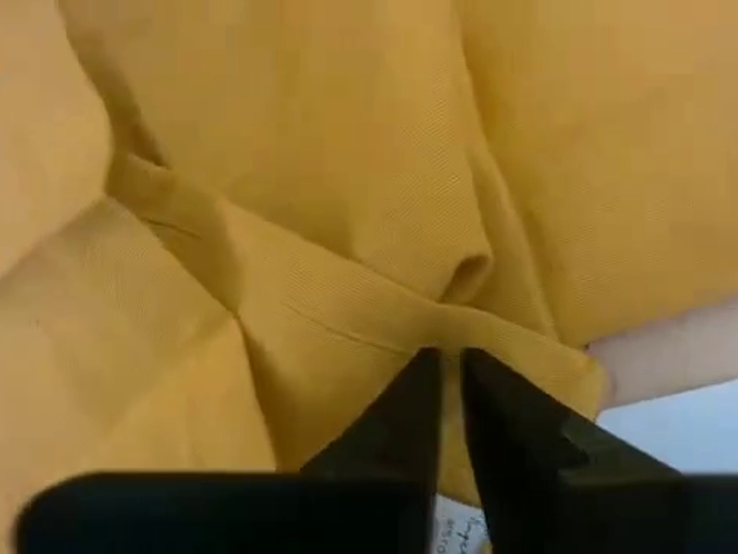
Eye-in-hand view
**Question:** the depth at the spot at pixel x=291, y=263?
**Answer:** Around 116 millimetres.

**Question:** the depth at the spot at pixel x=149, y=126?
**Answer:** Around 137 millimetres.

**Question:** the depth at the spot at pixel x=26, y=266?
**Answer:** Around 138 millimetres.

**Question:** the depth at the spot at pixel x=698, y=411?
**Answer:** Around 112 millimetres.

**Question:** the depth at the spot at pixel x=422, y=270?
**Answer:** Around 111 millimetres.

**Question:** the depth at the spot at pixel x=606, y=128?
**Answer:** Around 116 millimetres.

